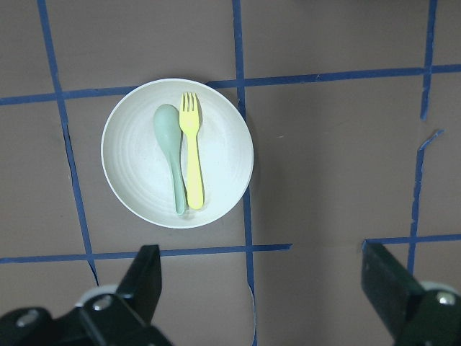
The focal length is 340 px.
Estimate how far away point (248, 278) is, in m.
0.509
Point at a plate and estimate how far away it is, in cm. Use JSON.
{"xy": [137, 158], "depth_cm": 46.0}
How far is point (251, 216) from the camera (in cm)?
48.4
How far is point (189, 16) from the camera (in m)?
0.415
